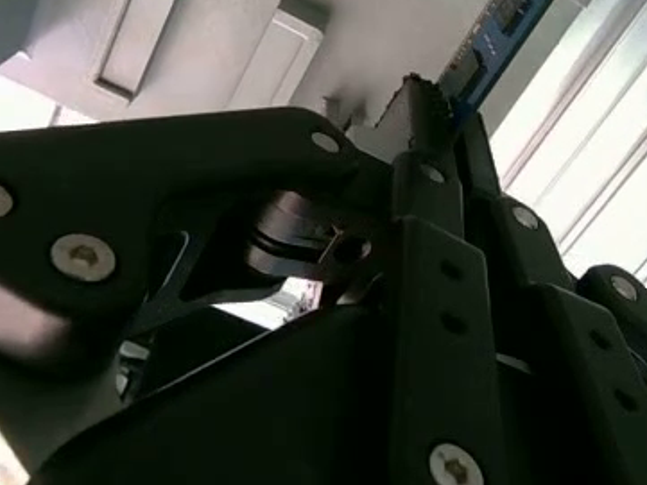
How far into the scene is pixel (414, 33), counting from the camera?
9.3 inches

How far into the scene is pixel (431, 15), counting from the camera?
9.2 inches

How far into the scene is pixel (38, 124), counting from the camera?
10.8 inches

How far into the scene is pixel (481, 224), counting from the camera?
5.1 inches

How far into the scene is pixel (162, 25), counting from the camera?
9.2 inches

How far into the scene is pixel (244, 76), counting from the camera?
9.4 inches

